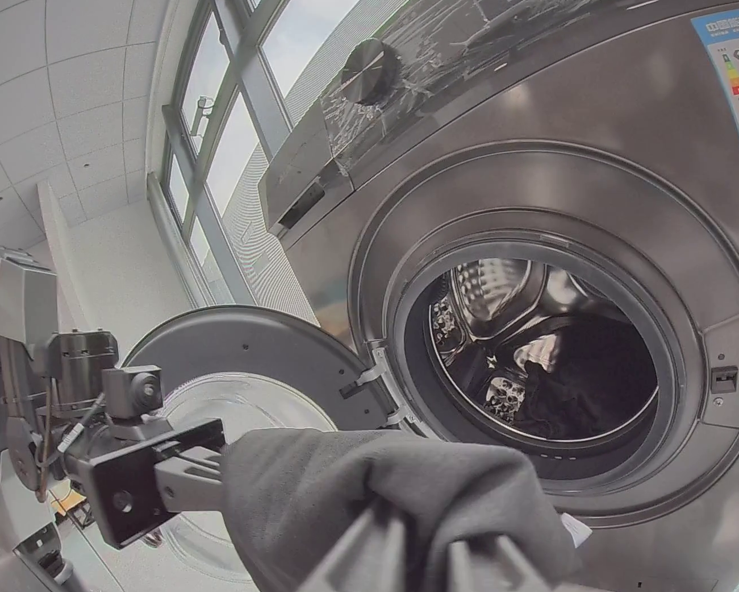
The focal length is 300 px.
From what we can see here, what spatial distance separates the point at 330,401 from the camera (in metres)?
0.375

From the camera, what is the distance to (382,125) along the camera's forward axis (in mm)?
240

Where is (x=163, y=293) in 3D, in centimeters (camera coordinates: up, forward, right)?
(7.5, 314.4, -238.7)

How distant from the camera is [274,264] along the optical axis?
2018 millimetres

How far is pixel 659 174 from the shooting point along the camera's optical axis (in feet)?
0.391

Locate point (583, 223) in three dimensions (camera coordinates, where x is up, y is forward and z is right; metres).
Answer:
(0.054, 0.171, 0.145)

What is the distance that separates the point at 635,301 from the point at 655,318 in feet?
0.069

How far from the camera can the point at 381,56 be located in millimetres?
215

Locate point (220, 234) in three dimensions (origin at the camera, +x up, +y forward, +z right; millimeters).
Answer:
(544, 2491, -1302)

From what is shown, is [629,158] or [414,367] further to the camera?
[414,367]

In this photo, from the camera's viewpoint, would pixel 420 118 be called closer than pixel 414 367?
Yes

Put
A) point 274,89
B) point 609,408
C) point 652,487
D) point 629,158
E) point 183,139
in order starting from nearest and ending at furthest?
point 629,158 → point 652,487 → point 609,408 → point 274,89 → point 183,139

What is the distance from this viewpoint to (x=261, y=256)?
2119 mm

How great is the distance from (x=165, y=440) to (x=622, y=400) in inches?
17.67

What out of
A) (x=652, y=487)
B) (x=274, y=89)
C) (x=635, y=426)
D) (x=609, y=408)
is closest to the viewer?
(x=652, y=487)

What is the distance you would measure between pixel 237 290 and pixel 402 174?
2.613 metres

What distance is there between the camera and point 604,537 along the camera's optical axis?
0.224m

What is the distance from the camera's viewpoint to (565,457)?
292 millimetres

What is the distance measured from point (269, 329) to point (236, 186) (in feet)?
6.625

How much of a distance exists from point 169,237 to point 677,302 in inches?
156.29

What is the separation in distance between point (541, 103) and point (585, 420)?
0.368 metres

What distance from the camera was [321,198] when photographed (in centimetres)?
34.3

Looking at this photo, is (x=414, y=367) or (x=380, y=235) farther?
(x=414, y=367)
